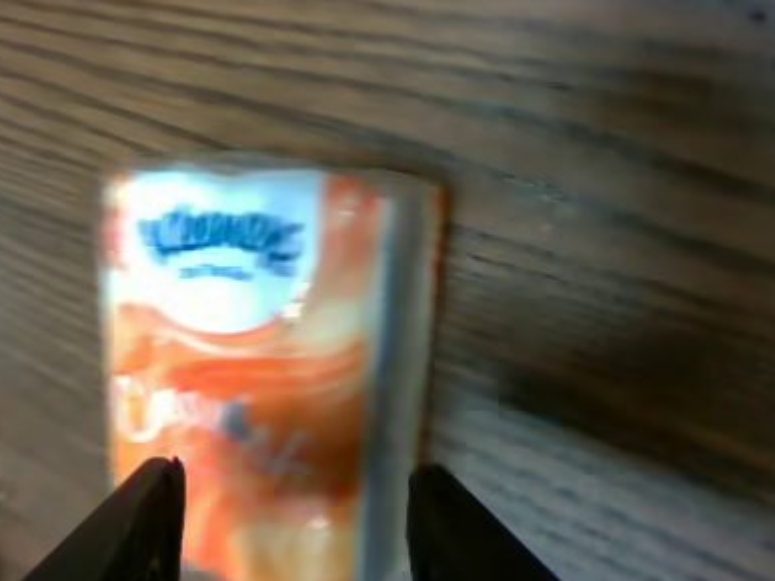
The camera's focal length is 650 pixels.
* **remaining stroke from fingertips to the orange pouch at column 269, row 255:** 0.6 inches
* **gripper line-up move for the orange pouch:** Left: 0.2 inches / up: 1.2 inches
